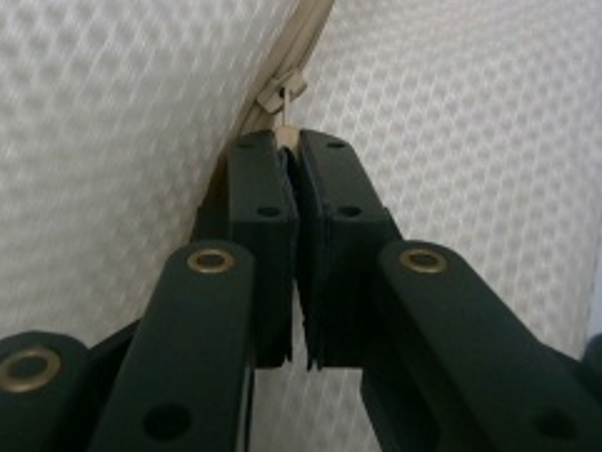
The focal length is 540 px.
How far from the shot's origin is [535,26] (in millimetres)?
153

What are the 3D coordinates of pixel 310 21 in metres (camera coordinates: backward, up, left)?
(-0.113, 0.043, -0.002)

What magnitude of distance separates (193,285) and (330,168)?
3.6 centimetres

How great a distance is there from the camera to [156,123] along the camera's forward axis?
10.7 centimetres

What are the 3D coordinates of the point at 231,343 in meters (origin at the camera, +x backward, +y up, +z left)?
(-0.059, -0.013, 0.008)

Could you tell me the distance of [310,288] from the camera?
84mm

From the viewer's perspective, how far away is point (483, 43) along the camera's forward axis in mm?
148

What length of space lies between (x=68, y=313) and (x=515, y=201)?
105 millimetres

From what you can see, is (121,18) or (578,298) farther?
(578,298)

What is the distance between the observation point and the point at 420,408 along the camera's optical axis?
7.0 cm

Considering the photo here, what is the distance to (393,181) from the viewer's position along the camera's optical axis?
0.124m

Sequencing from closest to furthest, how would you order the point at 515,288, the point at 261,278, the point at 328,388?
the point at 261,278, the point at 328,388, the point at 515,288

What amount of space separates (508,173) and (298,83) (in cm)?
6.0

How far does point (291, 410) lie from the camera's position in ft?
0.337

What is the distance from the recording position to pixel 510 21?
15.2 centimetres

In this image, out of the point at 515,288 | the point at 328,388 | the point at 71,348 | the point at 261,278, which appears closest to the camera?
the point at 71,348

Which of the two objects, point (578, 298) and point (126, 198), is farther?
point (578, 298)

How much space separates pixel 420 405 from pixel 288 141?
58 mm

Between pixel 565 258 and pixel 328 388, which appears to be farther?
pixel 565 258

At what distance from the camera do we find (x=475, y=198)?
13.5cm

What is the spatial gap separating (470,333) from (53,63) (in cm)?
9.8

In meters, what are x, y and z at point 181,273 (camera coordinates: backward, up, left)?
(-0.070, -0.006, 0.016)
